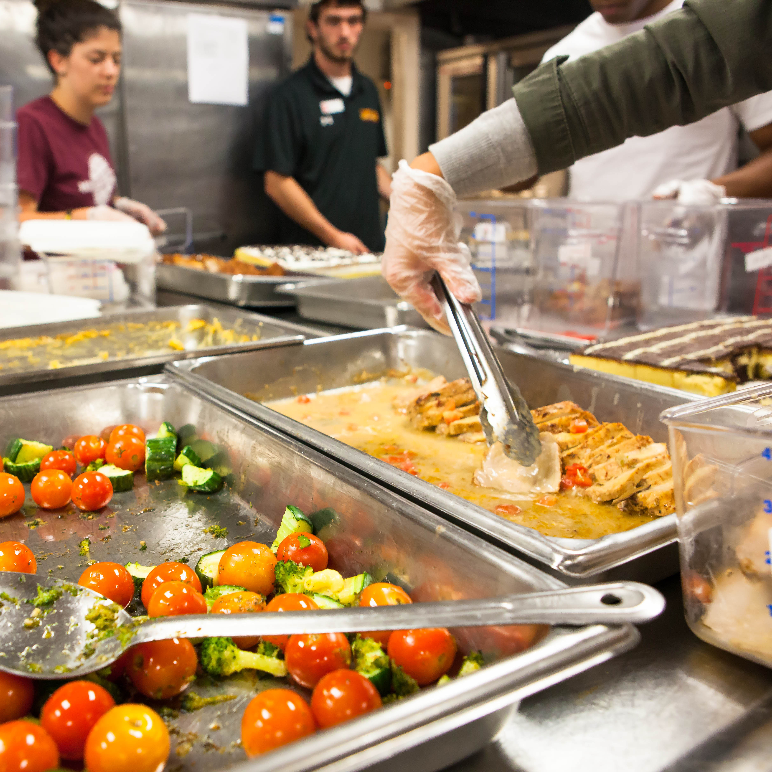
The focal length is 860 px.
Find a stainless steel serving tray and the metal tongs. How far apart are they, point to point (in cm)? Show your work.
Stainless steel serving tray: pixel (30, 374), depth ≈ 68.6 cm
Metal tongs: pixel (491, 382), depth ≈ 56.5 cm
Offset in the image plane ≈ 33.8 cm
Depth offset = 68.6 − 56.5 = 12.1 cm
Total distance = √(offset in the image plane² + depth offset²) = √(33.8² + 12.1²) = 35.9 cm
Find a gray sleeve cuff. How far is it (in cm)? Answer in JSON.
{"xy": [487, 152], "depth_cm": 59.4}
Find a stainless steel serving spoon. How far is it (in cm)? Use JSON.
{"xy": [115, 629], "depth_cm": 40.5}
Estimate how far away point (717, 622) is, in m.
0.379
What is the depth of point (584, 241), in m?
0.865
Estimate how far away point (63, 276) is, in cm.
104.6
